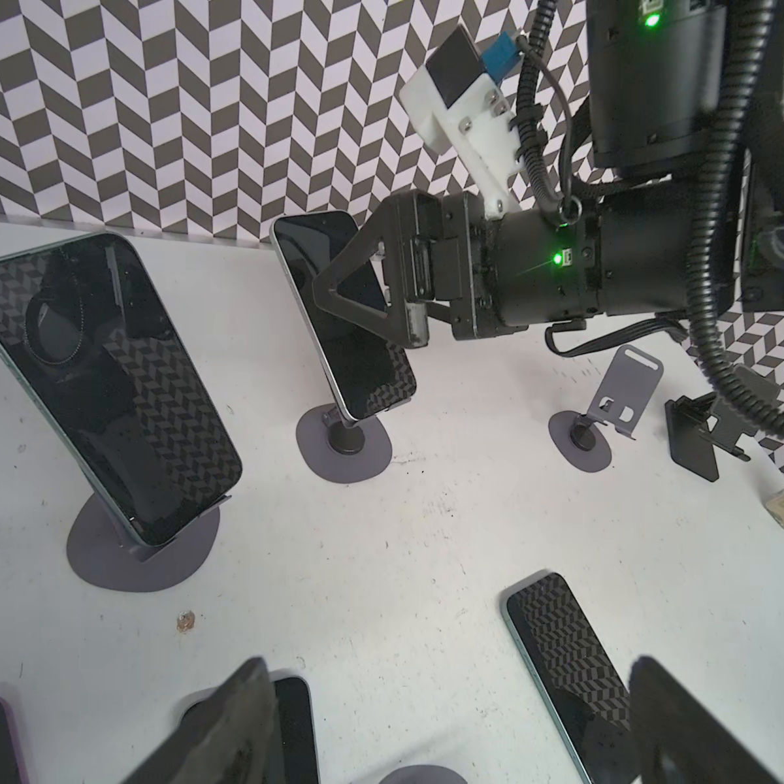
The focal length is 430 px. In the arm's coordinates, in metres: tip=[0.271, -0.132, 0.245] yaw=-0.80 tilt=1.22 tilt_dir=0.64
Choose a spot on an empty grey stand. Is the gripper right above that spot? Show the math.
Empty grey stand: at (616, 401)
Spot straight below the gripper: below the image
Offset right in the image ≈ 0.258 m
Offset up in the image ≈ 0.314 m
Image right, in the arm's axes = (cos(yaw), sin(yaw)) = (cos(-0.80), sin(-0.80)) = (0.697, -0.717)
Image up, in the arm's axes = (-sin(yaw), cos(yaw)) = (0.717, 0.697)
Move = offset right × image right + offset up × image up = 0.258 × (0.697, -0.717) + 0.314 × (0.717, 0.697) = (0.405, 0.034) m
New position = tip + move = (0.271, -0.132) + (0.405, 0.034) = (0.676, -0.098) m
Distance to move = √(0.405² + 0.034²) = 0.406 m
Lined up (within 0.02 m)? 0.406 ≥ 0.02, so no
